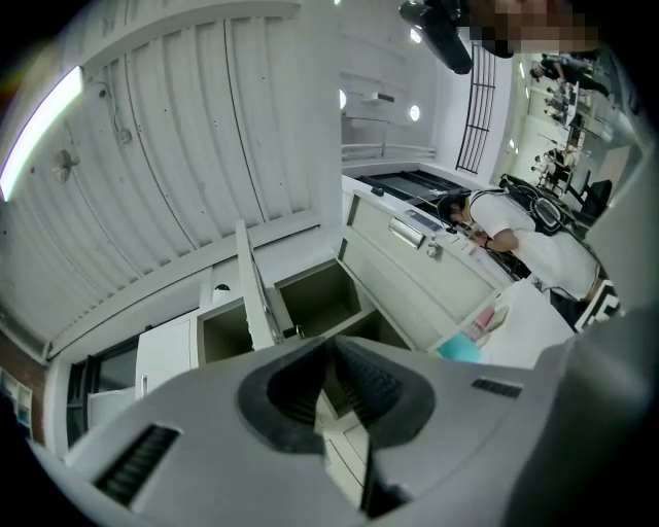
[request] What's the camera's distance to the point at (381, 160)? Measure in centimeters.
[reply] approximately 395.9 cm
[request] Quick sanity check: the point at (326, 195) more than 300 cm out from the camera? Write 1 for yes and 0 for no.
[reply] 0
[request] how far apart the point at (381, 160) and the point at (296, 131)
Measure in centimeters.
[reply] approximately 390.5 cm
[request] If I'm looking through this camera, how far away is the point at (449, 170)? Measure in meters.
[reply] approximately 4.044 m
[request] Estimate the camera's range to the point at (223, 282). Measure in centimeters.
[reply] approximately 110.8 cm
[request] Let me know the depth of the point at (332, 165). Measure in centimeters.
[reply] approximately 116.3 cm
